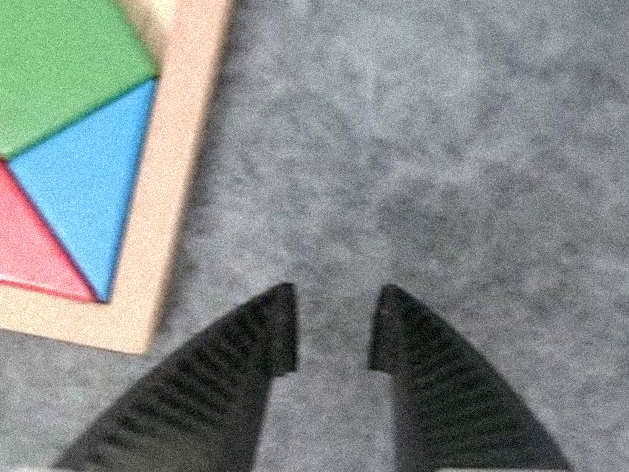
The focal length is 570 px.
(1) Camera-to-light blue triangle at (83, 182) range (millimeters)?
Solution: 121
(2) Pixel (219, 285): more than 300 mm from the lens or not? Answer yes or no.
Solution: no
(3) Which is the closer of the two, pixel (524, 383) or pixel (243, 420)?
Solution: pixel (243, 420)
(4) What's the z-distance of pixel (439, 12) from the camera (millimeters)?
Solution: 127
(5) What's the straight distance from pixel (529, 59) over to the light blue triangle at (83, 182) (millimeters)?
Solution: 102
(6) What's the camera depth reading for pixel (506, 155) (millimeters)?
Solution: 134
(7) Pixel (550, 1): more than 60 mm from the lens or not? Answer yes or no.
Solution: yes
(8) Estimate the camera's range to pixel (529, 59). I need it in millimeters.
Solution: 130
